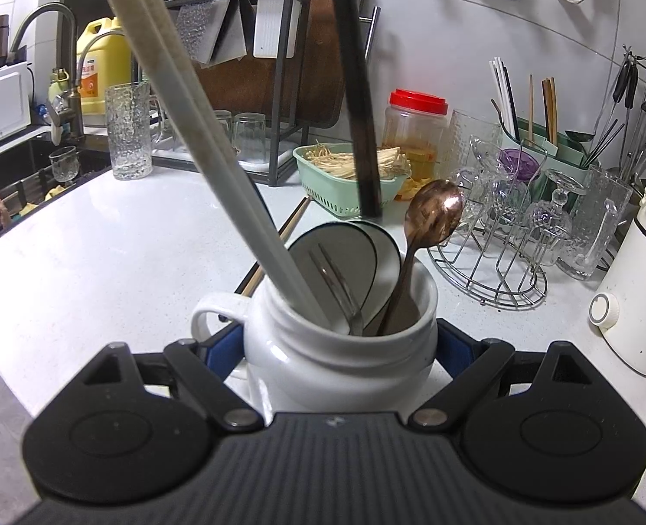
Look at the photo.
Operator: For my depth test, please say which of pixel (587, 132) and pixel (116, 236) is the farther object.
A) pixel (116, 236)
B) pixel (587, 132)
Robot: B)
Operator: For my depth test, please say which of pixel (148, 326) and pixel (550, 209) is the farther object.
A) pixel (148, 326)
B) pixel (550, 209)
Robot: B)
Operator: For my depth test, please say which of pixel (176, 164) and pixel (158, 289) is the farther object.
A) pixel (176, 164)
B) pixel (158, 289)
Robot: A)
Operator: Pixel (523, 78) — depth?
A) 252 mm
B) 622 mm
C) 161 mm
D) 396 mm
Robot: D)
